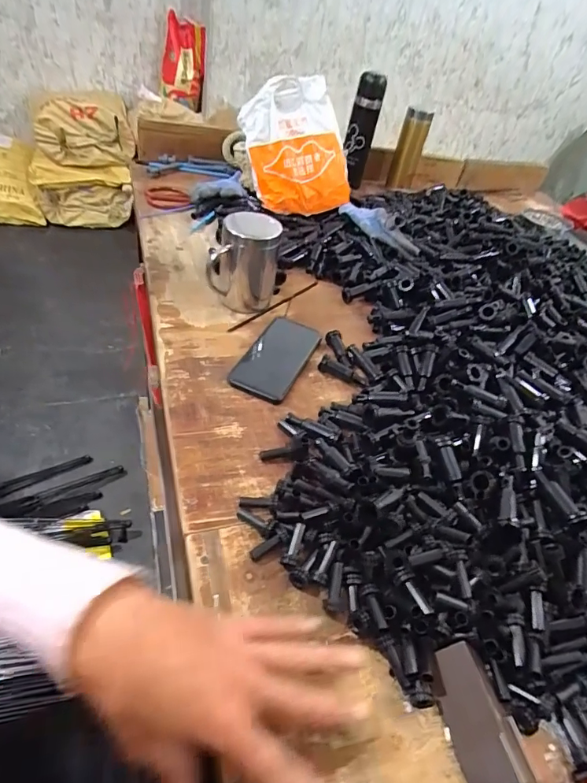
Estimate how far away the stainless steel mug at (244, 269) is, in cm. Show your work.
Endpoints: (244, 211), (244, 314)
True size ~ 14.8 cm
Size in the image = 314 - 211 = 103 px
Focal length ~ 450 px
Distance from the camera = focal length * true size / size in the image = 450 * 14.8 / 103 = 64.7 cm
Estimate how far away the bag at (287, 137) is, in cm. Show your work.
Endpoints: (276, 75), (313, 215)
True size ~ 28.2 cm
Size in the image = sqrt((313 - 276)**2 + (215 - 75)**2) = 145 px
Distance from the camera = focal length * true size / size in the image = 450 * 28.2 / 145 = 87.5 cm
